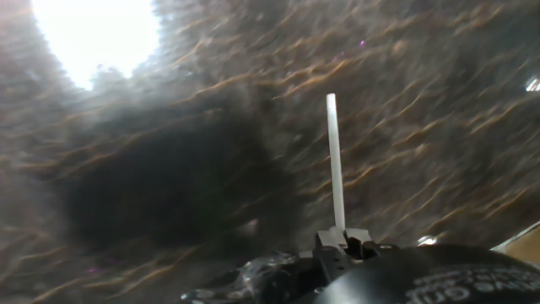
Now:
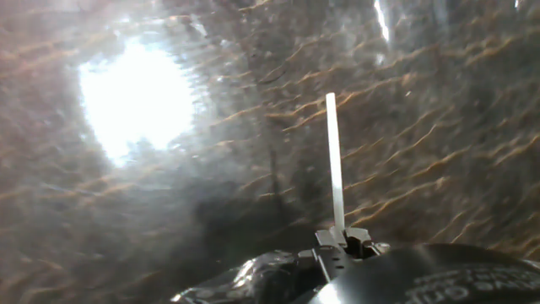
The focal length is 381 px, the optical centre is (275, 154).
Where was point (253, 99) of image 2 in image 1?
[243, 65]
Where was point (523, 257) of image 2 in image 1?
[485, 217]
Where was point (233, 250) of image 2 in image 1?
[220, 217]
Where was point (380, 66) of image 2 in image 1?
[373, 34]
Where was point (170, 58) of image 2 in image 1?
[155, 18]
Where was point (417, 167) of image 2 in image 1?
[399, 136]
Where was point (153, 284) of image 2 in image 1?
[141, 250]
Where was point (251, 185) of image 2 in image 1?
[238, 154]
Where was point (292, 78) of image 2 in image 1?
[284, 44]
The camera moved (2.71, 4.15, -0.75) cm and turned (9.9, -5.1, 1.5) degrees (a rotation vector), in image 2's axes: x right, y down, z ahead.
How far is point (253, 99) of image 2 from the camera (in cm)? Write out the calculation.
Match in image 1: (243, 65)
Lens distortion: small
Without the rotation = (243, 65) rotated by (-9.9, 5.1, -1.5) degrees = (276, 133)
Shift in y = 133 - 99 = 34 px
Pixels from centre = 133 - 154 = -21 px
Depth = (focal length * move down - pixels from centre * move ahead) / shift = (381 * 4.15 - (-21) * (-0.75)) / 34 = (1581.15 - 15.75) / 34 = 1565.4 / 34 = 46.0 cm
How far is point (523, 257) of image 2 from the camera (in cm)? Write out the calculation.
Match in image 1: (485, 217)
Lens distortion: small
Without the rotation = (485, 217) rotated by (-9.9, 5.1, -1.5) degrees = (545, 287)
Shift in y = 287 - 257 = 30 px
Pixels from centre = 287 - 154 = 133 px
Depth = (focal length * move down - pixels from centre * move ahead) / shift = (381 * 4.15 - 133 * (-0.75)) / 30 = (1581.15 - (-99.75)) / 30 = 1680.9 / 30 = 56.0 cm
